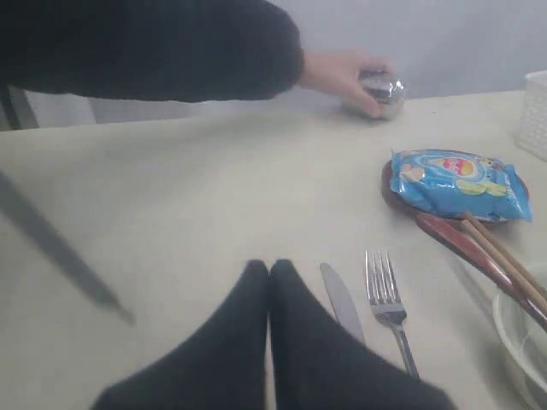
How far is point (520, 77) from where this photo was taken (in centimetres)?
86.3

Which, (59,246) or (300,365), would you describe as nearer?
(300,365)

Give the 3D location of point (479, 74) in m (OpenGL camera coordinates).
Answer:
(0.416, 0.224, -0.853)

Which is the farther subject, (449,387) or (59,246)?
(59,246)

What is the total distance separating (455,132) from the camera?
2.000 ft

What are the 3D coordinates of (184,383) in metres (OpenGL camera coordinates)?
(-0.012, -0.027, -0.057)

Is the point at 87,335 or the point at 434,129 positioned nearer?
the point at 87,335

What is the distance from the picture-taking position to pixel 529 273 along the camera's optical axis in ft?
0.89

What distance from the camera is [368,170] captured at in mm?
531

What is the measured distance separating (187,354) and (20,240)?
0.45 m

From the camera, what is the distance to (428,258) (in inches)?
15.37

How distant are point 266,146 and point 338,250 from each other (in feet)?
0.78

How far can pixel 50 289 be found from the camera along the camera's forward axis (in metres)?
0.38

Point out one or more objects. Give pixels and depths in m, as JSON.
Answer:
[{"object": "bare grey-white wall", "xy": [479, 43], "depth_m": 0.818}]

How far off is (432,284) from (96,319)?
11.11 inches

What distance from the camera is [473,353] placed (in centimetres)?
30.6

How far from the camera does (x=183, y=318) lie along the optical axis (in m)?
0.34

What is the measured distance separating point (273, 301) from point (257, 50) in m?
0.41
